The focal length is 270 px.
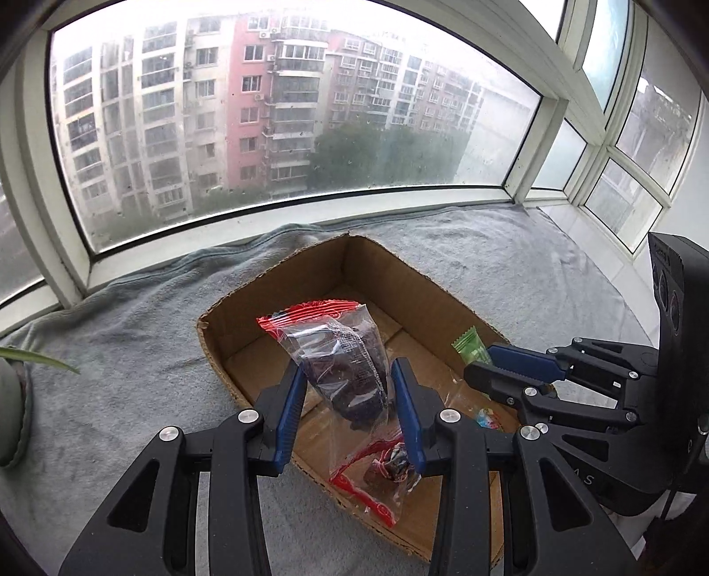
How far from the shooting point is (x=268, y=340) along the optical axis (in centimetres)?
22.6

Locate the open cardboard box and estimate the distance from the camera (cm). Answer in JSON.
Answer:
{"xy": [284, 279], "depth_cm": 21.6}

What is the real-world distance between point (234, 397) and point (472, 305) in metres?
0.278

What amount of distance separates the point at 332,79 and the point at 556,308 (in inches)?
17.73

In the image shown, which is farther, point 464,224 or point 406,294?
point 464,224

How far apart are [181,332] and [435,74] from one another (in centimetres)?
44.8

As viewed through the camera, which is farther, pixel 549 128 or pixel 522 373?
pixel 549 128

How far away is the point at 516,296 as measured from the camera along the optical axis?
0.338m

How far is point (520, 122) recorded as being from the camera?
0.431 meters

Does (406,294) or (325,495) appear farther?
(406,294)

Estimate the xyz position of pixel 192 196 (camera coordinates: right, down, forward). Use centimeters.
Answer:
(-17.8, -11.2, 25.8)

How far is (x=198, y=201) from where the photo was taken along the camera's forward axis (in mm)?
267

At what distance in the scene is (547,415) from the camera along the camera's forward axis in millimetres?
94

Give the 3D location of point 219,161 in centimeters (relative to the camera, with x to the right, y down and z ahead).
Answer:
(-14.2, -14.5, 24.8)

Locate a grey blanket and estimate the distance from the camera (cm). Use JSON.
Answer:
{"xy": [133, 355], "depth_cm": 18.7}

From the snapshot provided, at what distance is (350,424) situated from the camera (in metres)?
0.105

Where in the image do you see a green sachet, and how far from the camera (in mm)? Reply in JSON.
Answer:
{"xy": [469, 348], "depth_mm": 162}

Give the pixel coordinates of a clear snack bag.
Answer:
(344, 355)

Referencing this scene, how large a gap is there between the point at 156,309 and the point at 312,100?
0.278 m

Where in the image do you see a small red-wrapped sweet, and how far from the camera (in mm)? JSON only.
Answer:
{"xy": [390, 461], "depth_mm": 148}

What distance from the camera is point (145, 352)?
7.57 inches

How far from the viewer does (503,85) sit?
1.086ft
